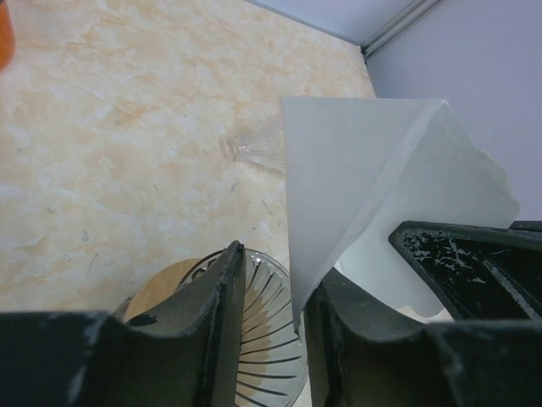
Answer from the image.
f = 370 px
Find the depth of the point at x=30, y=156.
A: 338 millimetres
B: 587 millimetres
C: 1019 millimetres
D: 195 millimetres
A
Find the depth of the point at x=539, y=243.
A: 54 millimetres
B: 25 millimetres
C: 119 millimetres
C
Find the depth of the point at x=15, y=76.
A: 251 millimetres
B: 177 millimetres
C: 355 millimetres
C
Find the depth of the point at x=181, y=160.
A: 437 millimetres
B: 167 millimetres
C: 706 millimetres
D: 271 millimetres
A
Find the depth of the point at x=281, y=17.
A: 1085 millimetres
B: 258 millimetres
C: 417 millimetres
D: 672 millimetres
D
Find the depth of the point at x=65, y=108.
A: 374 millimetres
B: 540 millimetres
A
